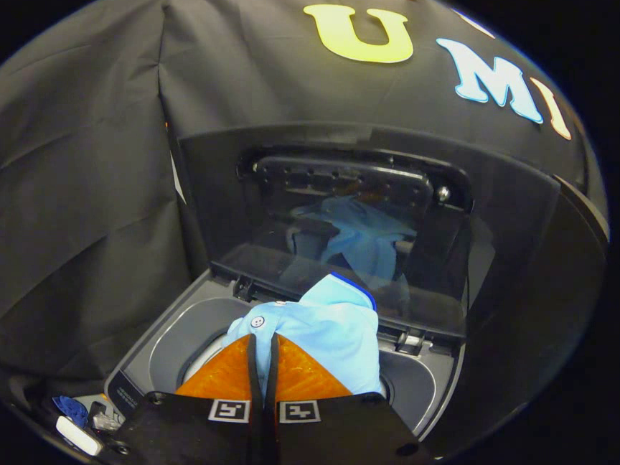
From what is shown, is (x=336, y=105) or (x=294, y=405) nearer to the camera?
(x=294, y=405)

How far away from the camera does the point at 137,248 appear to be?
545 mm

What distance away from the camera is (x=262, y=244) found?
27.8 centimetres

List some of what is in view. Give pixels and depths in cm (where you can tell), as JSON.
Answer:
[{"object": "light blue shirt", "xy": [323, 326]}, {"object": "grey top-load washing machine", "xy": [177, 336], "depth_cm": 24.4}]

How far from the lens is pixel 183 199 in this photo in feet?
2.160

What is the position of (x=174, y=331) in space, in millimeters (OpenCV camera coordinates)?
(-171, 147, 241)

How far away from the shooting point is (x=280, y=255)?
279 millimetres

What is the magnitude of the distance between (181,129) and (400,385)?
2.740ft

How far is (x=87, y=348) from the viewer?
1.300 ft

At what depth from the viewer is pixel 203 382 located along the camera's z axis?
2.91 inches

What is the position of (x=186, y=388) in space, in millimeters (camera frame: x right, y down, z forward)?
(-48, 74, 66)

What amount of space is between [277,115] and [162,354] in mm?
695

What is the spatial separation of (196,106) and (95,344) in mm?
928

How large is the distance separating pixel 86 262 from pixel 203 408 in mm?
668

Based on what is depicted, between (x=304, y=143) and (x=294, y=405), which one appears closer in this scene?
(x=294, y=405)

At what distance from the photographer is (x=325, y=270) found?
0.266 meters

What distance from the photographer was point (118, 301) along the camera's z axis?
502 mm

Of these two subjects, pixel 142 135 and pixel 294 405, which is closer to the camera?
pixel 294 405
